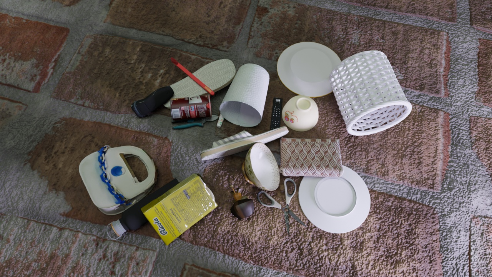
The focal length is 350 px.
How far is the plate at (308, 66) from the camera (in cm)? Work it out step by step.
Edge pixels: (277, 62), (340, 62)
Actual size across the view: about 21.6 cm
Apparent size = 340 - 277 = 63 px
Depth = focal length * actual size / apparent size = 350 * 21.6 / 63 = 120.0 cm
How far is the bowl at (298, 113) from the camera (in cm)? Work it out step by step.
Edge pixels: (281, 113), (318, 113)
Actual size across the view: about 11.7 cm
Apparent size = 318 - 281 = 37 px
Depth = focal length * actual size / apparent size = 350 * 11.7 / 37 = 110.7 cm
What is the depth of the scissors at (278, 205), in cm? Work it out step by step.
Edge pixels: (284, 180), (305, 226)
Actual size across the view: about 14.5 cm
Apparent size = sqrt((305 - 284)^2 + (226 - 180)^2) = 51 px
Depth = focal length * actual size / apparent size = 350 * 14.5 / 51 = 99.5 cm
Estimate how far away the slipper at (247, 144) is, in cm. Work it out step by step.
Edge pixels: (200, 153), (288, 132)
Actual size across the view: about 26.7 cm
Apparent size = sqrt((288 - 200)^2 + (153 - 132)^2) = 90 px
Depth = focal length * actual size / apparent size = 350 * 26.7 / 90 = 103.8 cm
